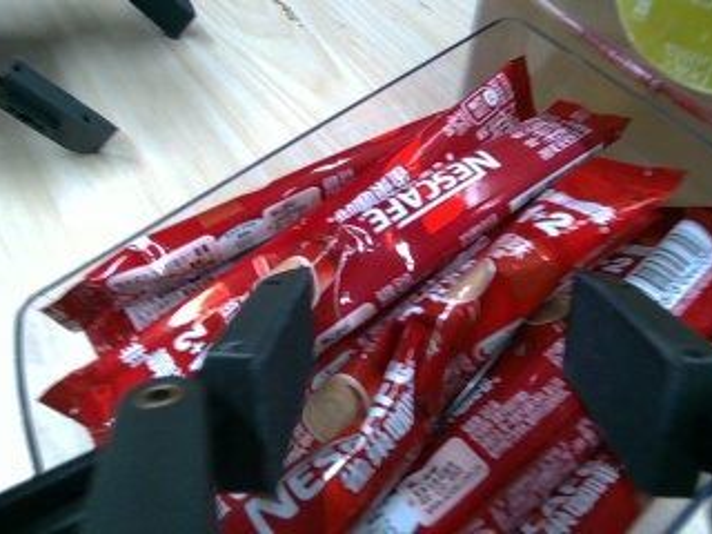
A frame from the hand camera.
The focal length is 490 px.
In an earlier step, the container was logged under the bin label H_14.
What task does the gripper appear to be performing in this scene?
Picking up a sachet
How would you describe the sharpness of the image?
Slightly soft and blurry
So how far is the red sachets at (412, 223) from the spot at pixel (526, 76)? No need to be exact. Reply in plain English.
7 centimetres
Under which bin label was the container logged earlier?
H_14
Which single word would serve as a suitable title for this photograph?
Sachets
